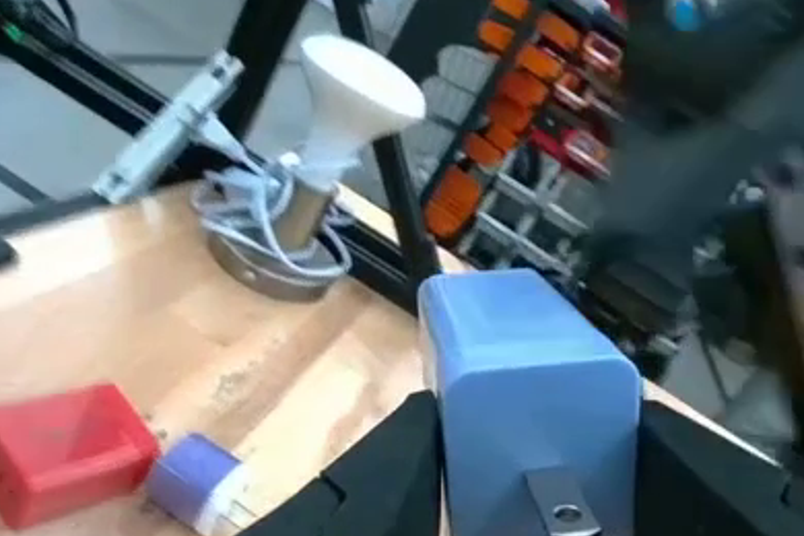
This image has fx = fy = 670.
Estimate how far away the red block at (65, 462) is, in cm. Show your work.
Physical size ~ 4.7 cm
Edge pixels: (44, 396), (81, 508)
Size in the image = sqrt((81 - 44)**2 + (508 - 396)**2) = 118 px
Depth = focal length * physical size / size in the image = 670 * 4.7 / 118 = 26.7 cm
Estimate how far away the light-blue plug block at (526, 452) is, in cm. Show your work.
Physical size ~ 2.6 cm
Edge pixels: (447, 463), (635, 439)
Size in the image = sqrt((635 - 447)**2 + (463 - 439)**2) = 190 px
Depth = focal length * physical size / size in the image = 670 * 2.6 / 190 = 9.2 cm
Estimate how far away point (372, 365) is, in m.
0.472
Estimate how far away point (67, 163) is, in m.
2.019
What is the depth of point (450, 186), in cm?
252.0
